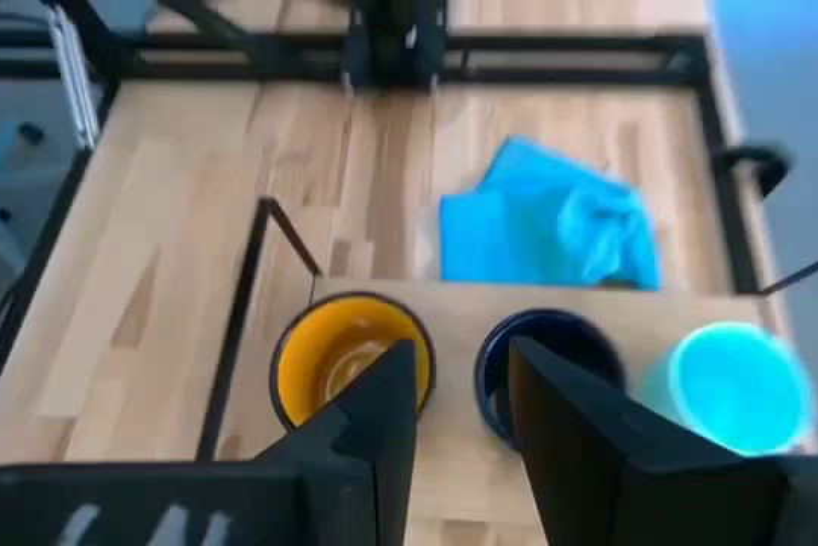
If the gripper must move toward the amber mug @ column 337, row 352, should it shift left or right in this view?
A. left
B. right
A
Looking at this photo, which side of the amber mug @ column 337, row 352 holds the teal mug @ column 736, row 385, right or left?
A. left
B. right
B
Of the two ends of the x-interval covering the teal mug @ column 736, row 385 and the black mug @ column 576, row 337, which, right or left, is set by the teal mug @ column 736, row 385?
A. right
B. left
A
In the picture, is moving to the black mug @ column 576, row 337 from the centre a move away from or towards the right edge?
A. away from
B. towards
B
